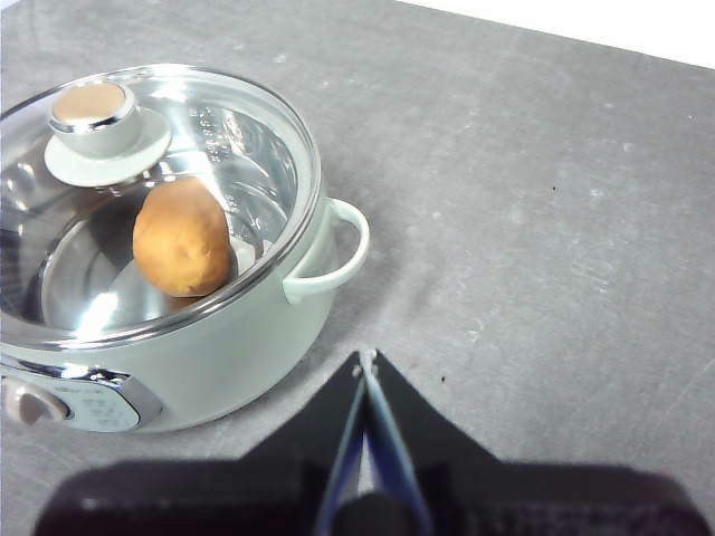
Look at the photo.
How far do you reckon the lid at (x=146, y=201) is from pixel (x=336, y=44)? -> About 16.7 inches
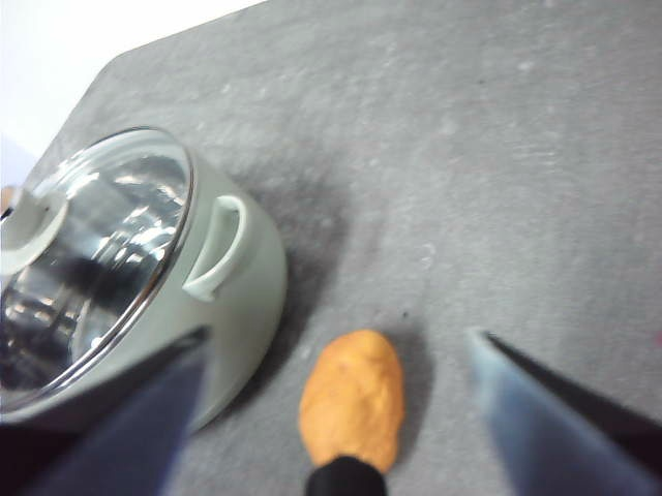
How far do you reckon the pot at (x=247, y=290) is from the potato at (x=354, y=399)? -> About 4.6 inches
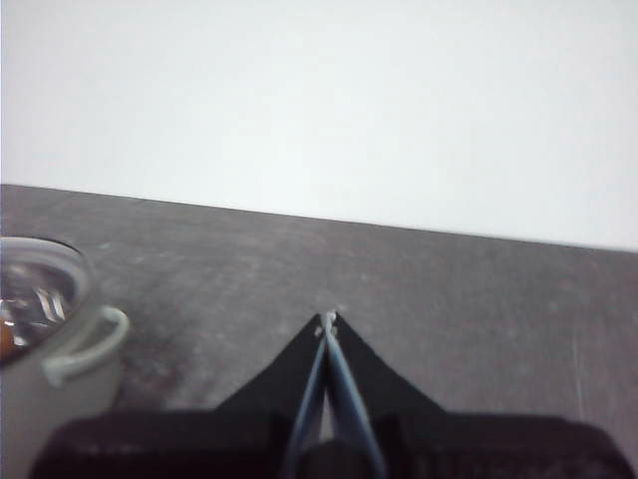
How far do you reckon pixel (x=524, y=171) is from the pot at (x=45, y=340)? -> About 27.2 inches
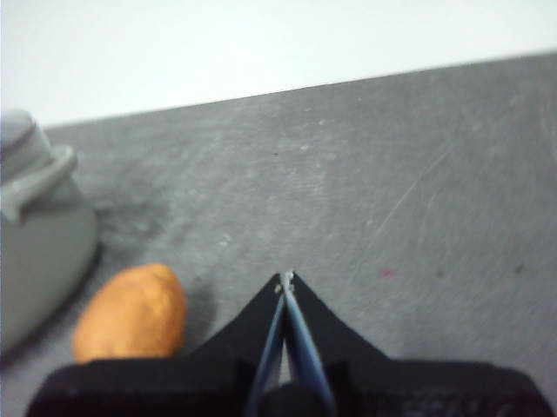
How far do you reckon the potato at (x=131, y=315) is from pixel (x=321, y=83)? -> About 24.4 inches
